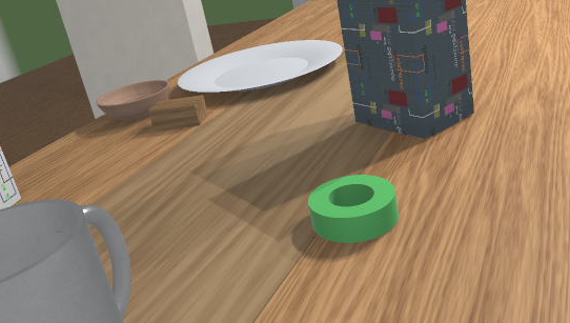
What is the depth value of the block at (x=178, y=113)?
Roughly 65.3 cm.
Which is the more faraway one, the mug at (x=26, y=308) or pixel (x=470, y=84)?
Pixel (x=470, y=84).
From where this photo was taken, how far away is the bowl at (x=134, y=94)?
Roughly 77.5 cm.
Please tell me the depth of pixel (x=372, y=103) as seen from the camera.
Roughly 53.3 cm.
